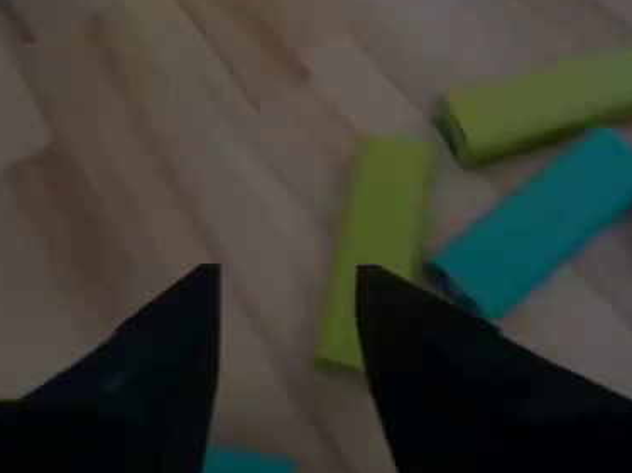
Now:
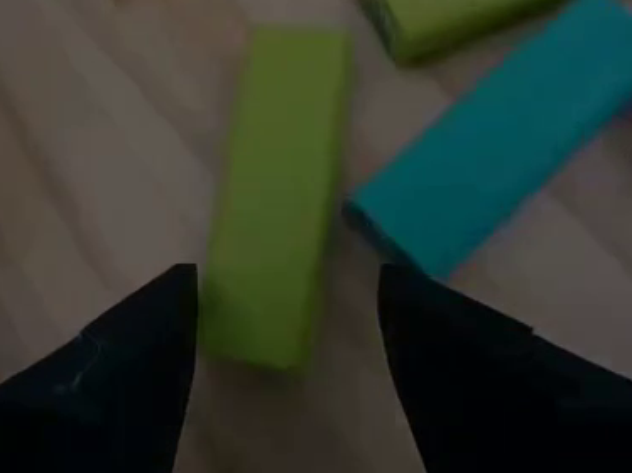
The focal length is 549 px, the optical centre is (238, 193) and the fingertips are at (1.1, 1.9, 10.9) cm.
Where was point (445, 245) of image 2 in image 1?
[500, 298]
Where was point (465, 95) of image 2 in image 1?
[512, 194]
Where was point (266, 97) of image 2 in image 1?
[372, 185]
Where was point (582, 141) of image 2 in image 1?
[595, 231]
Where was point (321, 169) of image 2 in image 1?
[413, 238]
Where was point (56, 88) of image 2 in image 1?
[209, 166]
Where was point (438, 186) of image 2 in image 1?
[495, 256]
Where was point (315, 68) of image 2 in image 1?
[407, 166]
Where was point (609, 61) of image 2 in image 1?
[614, 178]
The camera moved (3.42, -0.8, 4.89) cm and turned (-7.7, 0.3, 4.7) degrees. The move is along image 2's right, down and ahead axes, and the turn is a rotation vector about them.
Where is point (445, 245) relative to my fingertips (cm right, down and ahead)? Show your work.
Same point in image 1: (500, 298)
Lens distortion: small
With the camera's turn undone = (500, 298) rotated by (7.7, -0.3, -4.7) degrees = (497, 202)
Parallax in x = 497 - 445 = 52 px
Pixels from centre = 497 - 238 = 259 px
Depth = (focal length * move right - pixels from centre * move ahead) / parallax = (549 * 3.42 - 259 * 4.89) / 52 = (1877.58 - 1266.51) / 52 = 611.07 / 52 = 11.8 cm
Right of the camera = (x - centre x) * depth / focal length = (445 - 238) * 11.8 / 549 = 4.4 cm
Down from the camera = (y - centre y) * depth / focal length = (245 - 193) * 11.8 / 549 = 1.1 cm
Offset = (right, down, depth) - fingertips = (4.4, 1.1, 11.8) - (1.1, 1.9, 10.9) = (3.3, -0.8, 0.9) cm
Between the fingers? maybe
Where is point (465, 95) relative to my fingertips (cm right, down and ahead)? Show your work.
Same point in image 1: (512, 194)
Lens distortion: small
With the camera's turn undone = (512, 194) rotated by (7.7, -0.3, -4.7) degrees = (508, 97)
Parallax in x = 508 - 465 = 43 px
Pixels from centre = 508 - 238 = 270 px
Depth = (focal length * move right - pixels from centre * move ahead) / parallax = (549 * 3.42 - 270 * 4.89) / 43 = (1877.58 - 1320.3) / 43 = 557.28 / 43 = 13.0 cm
Right of the camera = (x - centre x) * depth / focal length = (465 - 238) * 13.0 / 549 = 5.4 cm
Down from the camera = (y - centre y) * depth / focal length = (95 - 193) * 13.0 / 549 = -2.3 cm
Offset = (right, down, depth) - fingertips = (5.4, -2.3, 13.0) - (1.1, 1.9, 10.9) = (4.3, -4.2, 2.1) cm
Between the fingers? no
